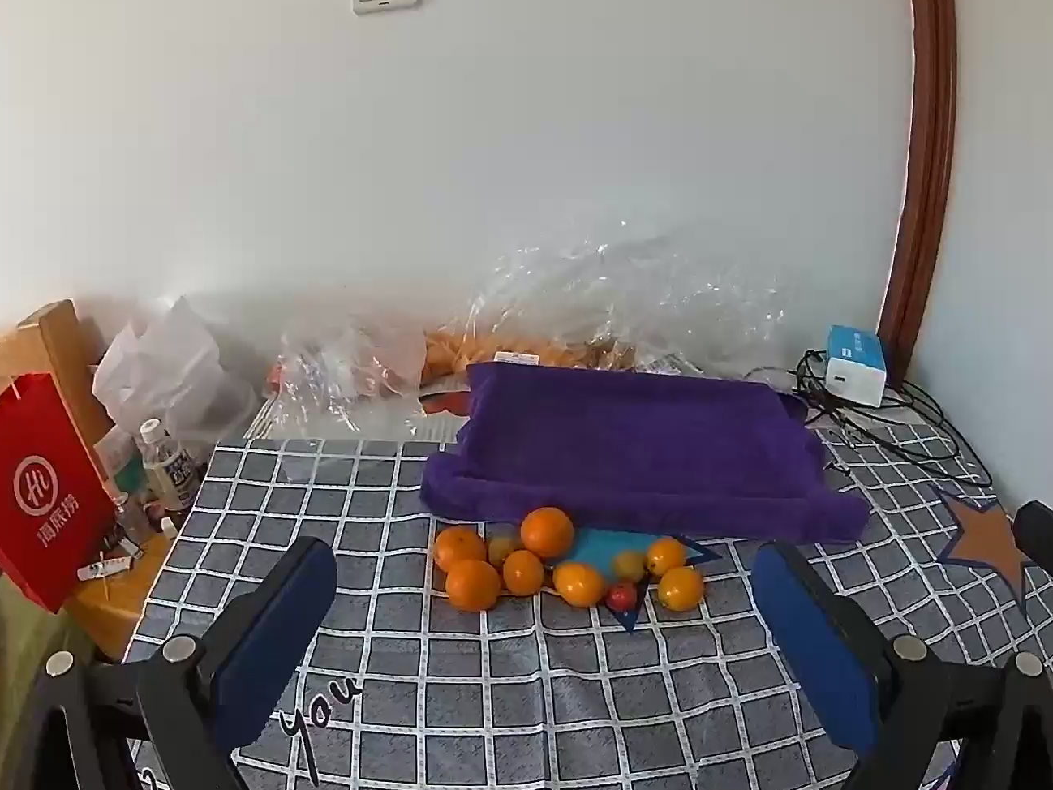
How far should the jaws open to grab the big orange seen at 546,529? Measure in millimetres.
Approximately 42 mm
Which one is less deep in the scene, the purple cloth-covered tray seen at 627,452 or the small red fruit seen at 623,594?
The small red fruit
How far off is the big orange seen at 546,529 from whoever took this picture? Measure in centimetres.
Approximately 37.6 cm
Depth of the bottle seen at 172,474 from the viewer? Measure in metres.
Approximately 0.474 m
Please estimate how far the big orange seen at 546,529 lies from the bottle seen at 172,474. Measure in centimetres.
Approximately 46.1 cm
